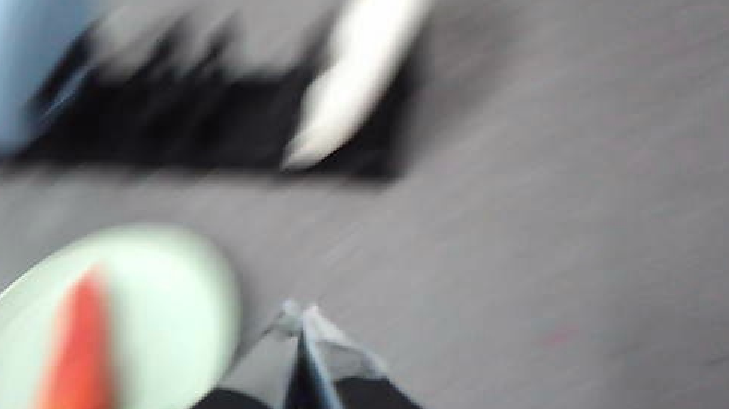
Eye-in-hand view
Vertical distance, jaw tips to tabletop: 27.5 centimeters
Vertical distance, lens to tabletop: 39.0 centimeters
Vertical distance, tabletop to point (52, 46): 10.9 centimeters
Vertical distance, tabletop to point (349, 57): 13.2 centimeters
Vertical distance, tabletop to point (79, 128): 2.0 centimeters
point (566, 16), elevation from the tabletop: 0.0 centimeters
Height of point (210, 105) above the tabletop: 2.1 centimeters
